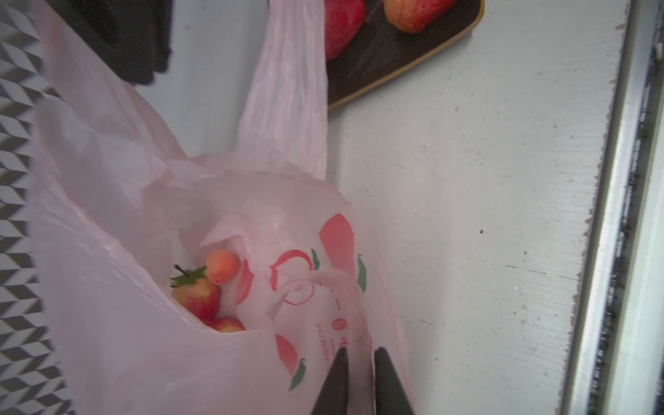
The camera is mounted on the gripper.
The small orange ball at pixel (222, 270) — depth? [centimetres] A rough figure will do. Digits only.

29

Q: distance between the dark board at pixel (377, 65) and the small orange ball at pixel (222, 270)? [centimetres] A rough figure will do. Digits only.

28

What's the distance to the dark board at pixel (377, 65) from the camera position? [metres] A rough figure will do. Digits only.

0.22

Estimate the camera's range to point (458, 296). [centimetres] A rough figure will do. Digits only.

19

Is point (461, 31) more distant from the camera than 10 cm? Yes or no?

Yes.

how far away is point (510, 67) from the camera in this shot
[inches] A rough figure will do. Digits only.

7

